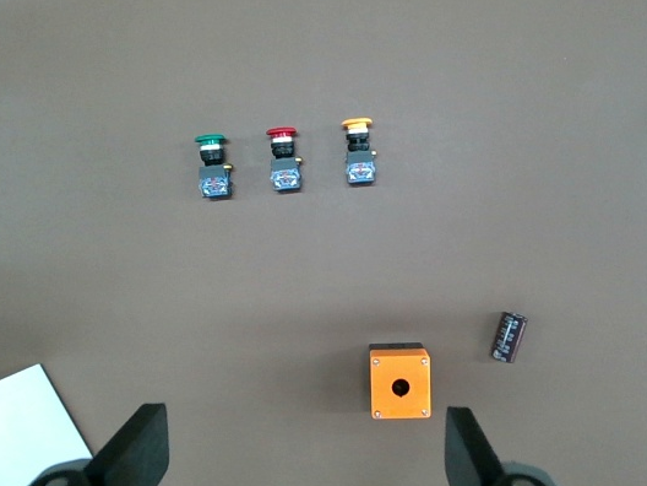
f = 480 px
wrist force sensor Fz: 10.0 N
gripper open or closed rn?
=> Open
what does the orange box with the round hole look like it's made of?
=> It looks like plastic, with small metal screws in the corners.
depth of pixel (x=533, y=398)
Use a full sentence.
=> Pixel (x=533, y=398) has a depth from the camera of 62.5 cm.
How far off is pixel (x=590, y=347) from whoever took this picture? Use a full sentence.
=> Relative to the camera, pixel (x=590, y=347) sits at a depth of 61.6 cm.
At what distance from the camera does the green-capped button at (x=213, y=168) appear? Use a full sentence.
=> The range from the camera to the green-capped button at (x=213, y=168) is 60.6 cm.
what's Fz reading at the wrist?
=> Fz is reading 10.0 N.
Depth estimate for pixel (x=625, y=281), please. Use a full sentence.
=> From the look of it, pixel (x=625, y=281) is 60.8 cm from the camera.
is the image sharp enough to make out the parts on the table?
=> Yes, it's reasonably sharp and the parts are easy to make out.
